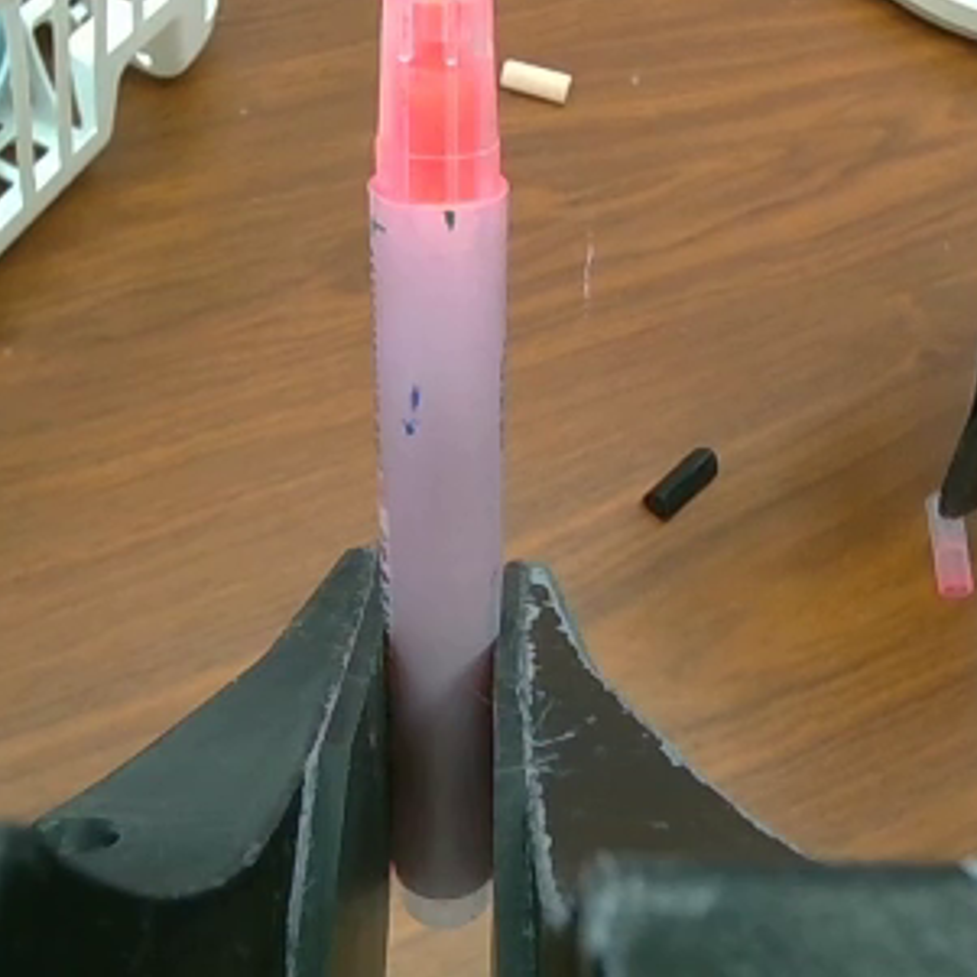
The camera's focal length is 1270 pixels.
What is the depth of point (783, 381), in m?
0.503
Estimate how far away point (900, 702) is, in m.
0.436
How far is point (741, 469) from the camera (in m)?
0.478
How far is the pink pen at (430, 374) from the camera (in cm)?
10.3
